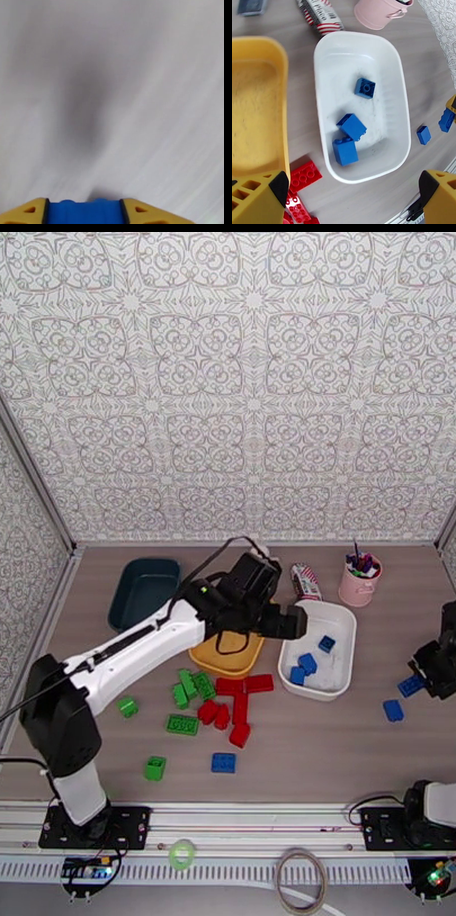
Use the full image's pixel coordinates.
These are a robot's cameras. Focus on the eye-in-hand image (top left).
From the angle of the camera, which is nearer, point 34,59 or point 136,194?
point 34,59

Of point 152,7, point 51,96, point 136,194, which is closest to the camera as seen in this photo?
point 152,7

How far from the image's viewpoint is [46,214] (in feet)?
0.243

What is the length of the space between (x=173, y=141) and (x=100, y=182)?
65 millimetres

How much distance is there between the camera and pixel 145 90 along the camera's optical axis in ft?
0.446

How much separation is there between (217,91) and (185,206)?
10.3cm

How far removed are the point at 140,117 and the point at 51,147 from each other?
2.73 inches

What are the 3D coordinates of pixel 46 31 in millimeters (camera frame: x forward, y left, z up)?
(127, 42, 52)

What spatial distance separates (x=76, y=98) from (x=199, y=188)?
12.4 cm

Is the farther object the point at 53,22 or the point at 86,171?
the point at 86,171

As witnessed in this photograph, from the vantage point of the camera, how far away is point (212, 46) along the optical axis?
0.123m

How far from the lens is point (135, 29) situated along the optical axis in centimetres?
12.4

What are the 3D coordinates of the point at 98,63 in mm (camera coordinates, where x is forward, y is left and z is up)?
(132, 8, 31)

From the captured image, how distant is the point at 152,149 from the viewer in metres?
0.150

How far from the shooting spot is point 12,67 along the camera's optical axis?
137 millimetres

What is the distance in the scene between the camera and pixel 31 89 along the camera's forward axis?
0.141m

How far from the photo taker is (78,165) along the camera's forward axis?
6.26 inches

